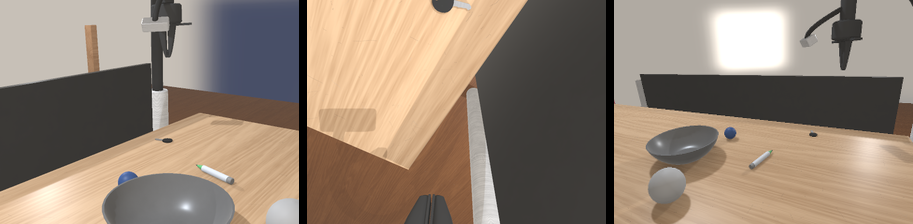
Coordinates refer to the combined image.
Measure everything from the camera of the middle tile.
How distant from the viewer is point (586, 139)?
0.35 metres

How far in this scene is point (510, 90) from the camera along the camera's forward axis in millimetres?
696

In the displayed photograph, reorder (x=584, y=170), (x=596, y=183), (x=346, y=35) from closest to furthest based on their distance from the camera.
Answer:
(x=346, y=35) → (x=596, y=183) → (x=584, y=170)

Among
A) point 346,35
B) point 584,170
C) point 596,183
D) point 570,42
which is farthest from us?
point 570,42

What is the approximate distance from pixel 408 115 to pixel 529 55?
0.52 metres

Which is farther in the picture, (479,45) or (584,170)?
(584,170)

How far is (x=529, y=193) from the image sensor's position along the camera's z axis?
1.338 ft

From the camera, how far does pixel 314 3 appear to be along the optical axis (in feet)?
0.84

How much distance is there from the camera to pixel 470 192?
1831mm

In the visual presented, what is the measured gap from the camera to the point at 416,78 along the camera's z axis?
30.5 cm

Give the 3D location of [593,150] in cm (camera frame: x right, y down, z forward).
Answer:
(21.9, 6.2, 33.3)

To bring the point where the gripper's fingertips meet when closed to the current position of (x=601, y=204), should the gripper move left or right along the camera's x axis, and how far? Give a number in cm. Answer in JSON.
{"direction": "right", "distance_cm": 21.3}

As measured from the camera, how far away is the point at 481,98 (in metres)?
0.92

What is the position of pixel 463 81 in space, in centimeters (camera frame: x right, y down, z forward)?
(1.0, -4.5, 30.6)

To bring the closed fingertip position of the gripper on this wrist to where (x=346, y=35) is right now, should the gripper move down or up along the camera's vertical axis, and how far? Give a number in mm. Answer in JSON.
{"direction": "up", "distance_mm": 151}

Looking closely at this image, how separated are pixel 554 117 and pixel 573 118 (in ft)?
0.16

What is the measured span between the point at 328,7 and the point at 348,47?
5.0cm

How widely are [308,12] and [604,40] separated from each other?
20.39 inches

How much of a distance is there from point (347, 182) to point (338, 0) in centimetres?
187.3

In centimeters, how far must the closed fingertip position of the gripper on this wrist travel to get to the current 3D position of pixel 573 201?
29.6

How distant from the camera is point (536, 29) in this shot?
2.478ft

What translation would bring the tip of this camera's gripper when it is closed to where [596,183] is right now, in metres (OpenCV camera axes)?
(0.218, 0.055, 0.185)

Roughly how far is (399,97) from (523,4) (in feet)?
0.69

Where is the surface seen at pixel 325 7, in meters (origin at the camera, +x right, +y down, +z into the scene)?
(-0.162, -0.130, 0.259)

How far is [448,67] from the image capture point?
296 millimetres

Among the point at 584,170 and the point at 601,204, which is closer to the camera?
the point at 601,204
